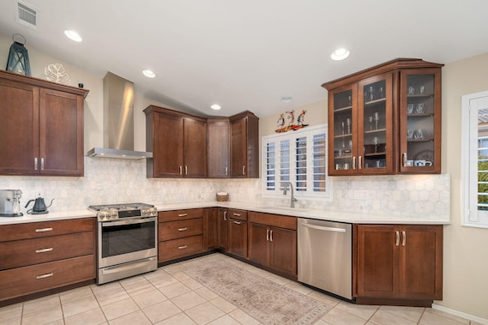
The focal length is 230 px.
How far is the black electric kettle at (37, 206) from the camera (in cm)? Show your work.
Opposite edges: (25, 205), (52, 205)
Actual span ≈ 33.5 cm
Apparent span = 52 - 25 = 27 px
Distance from the camera = focal length · actual span / apparent span = 230 · 33.5 / 27 = 285.4 cm
